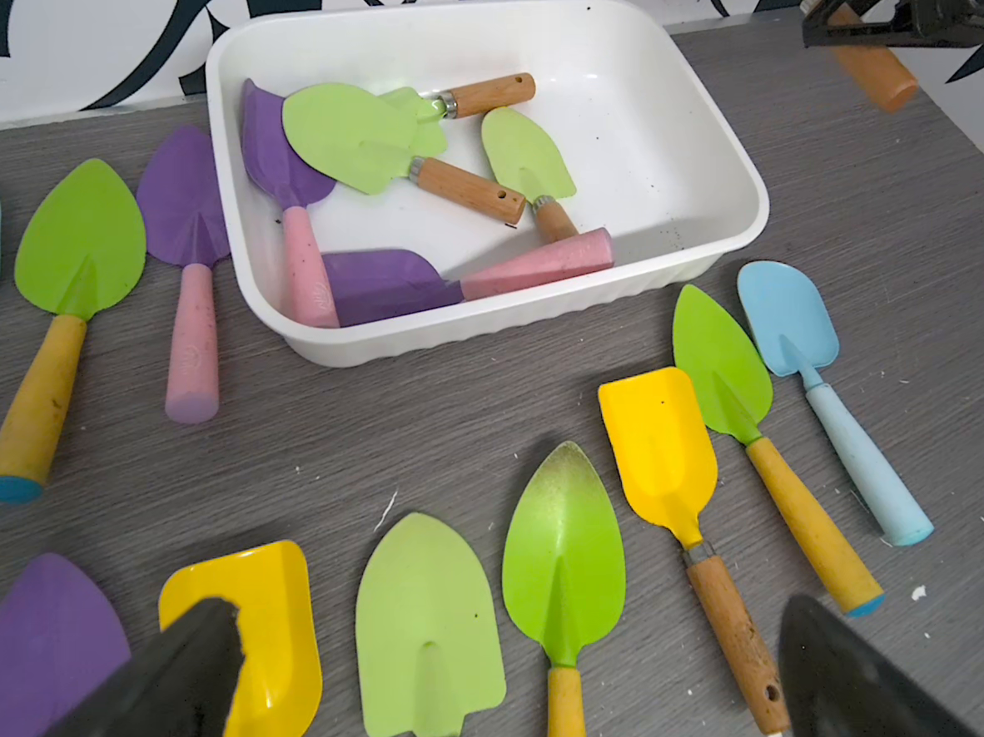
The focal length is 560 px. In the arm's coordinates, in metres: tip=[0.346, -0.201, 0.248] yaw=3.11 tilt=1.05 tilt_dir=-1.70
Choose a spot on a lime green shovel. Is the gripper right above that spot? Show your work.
Lime green shovel: pixel (432, 677)
Where the gripper would land: (424, 676)
Gap right in the picture ≈ 0.004 m
Gap up in the picture ≈ -0.001 m
Picture right, in the arm's axes = (cos(yaw), sin(yaw)) = (cos(3.11), sin(3.11)) = (-1.000, 0.032)
Picture up, in the arm's axes = (-sin(yaw), cos(yaw)) = (-0.032, -1.000)
Move = gap right * picture right + gap up * picture up = 0.004 * (-1.000, 0.032) + (-0.001) * (-0.032, -1.000) = (-0.004, 0.001) m
New position = tip + move = (0.346, -0.201) + (-0.004, 0.001) = (0.342, -0.200) m
Length of the move = sqrt((-0.004)^2 + 0.001^2) = 0.004 m
Lined up (within 0.02 m)? 0.004 < 0.02, so yes
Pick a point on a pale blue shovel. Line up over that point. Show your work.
Pale blue shovel: pixel (787, 317)
Where the gripper would land: (424, 676)
Gap right in the picture ≈ 0.264 m
Gap up in the picture ≈ 0.222 m
Picture right, in the arm's axes = (cos(yaw), sin(yaw)) = (cos(3.11), sin(3.11)) = (-1.000, 0.032)
Picture up, in the arm's axes = (-sin(yaw), cos(yaw)) = (-0.032, -1.000)
Move = gap right * picture right + gap up * picture up = 0.264 * (-1.000, 0.032) + 0.222 * (-0.032, -1.000) = (-0.271, -0.214) m
New position = tip + move = (0.346, -0.201) + (-0.271, -0.214) = (0.075, -0.415) m
Length of the move = sqrt((-0.271)^2 + (-0.214)^2) = 0.345 m
Lined up before moving (within 0.02 m)? 0.345 >= 0.02, so no
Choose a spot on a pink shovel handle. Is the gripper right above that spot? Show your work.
Pink shovel handle: pixel (193, 351)
Where the gripper would land: (424, 676)
Gap right in the picture ≈ -0.142 m
Gap up in the picture ≈ 0.148 m
Picture right, in the arm's axes = (cos(yaw), sin(yaw)) = (cos(3.11), sin(3.11)) = (-1.000, 0.032)
Picture up, in the arm's axes = (-sin(yaw), cos(yaw)) = (-0.032, -1.000)
Move = gap right * picture right + gap up * picture up = -0.142 * (-1.000, 0.032) + 0.148 * (-0.032, -1.000) = (0.137, -0.153) m
New position = tip + move = (0.346, -0.201) + (0.137, -0.153) = (0.483, -0.354) m
Length of the move = sqrt(0.137^2 + (-0.153)^2) = 0.205 m
Lined up (within 0.02 m)? 0.205 >= 0.02, so no
